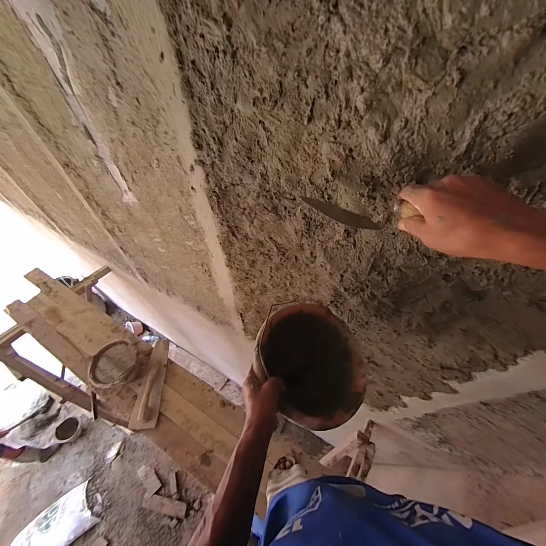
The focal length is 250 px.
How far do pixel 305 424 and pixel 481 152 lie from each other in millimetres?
499

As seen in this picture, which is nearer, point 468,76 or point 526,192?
point 468,76

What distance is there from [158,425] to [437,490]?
1.429m

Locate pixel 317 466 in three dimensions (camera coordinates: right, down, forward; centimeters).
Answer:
(20.9, 91.7, 118.0)

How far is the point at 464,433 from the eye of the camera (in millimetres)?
952

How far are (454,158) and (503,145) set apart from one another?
1.86 inches

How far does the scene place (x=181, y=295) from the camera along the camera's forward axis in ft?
5.332

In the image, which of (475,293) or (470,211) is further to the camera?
(475,293)

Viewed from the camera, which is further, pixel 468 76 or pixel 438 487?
pixel 438 487

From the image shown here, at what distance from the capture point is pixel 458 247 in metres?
0.256

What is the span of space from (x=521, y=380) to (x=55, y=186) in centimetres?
203.6

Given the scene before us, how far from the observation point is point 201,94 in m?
0.463

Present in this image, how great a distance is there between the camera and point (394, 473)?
5.279 feet

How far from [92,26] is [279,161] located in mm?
457

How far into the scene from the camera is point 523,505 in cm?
86.9

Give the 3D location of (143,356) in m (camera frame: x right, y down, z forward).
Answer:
(-0.775, 0.501, 1.495)

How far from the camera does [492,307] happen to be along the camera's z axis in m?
0.464

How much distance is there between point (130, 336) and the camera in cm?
160.5

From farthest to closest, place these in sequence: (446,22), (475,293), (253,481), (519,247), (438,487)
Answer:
(438,487) → (475,293) → (253,481) → (446,22) → (519,247)

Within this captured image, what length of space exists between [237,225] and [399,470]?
1902mm

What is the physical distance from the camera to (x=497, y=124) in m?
0.283

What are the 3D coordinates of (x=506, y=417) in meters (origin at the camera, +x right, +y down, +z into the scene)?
(0.680, 0.421, 0.727)

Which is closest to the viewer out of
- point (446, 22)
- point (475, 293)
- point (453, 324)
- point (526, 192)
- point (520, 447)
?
point (446, 22)
